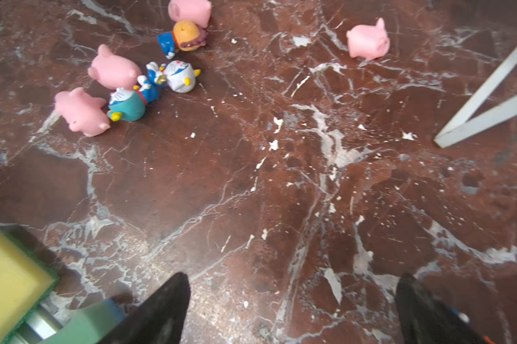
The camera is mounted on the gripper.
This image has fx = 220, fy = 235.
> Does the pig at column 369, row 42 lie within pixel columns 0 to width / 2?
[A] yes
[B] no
[B] no
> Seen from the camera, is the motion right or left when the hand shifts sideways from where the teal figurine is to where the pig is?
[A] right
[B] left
[A] right
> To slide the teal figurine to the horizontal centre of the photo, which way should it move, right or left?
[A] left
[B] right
[B] right
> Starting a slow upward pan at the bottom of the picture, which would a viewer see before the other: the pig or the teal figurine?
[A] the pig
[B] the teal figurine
[B] the teal figurine
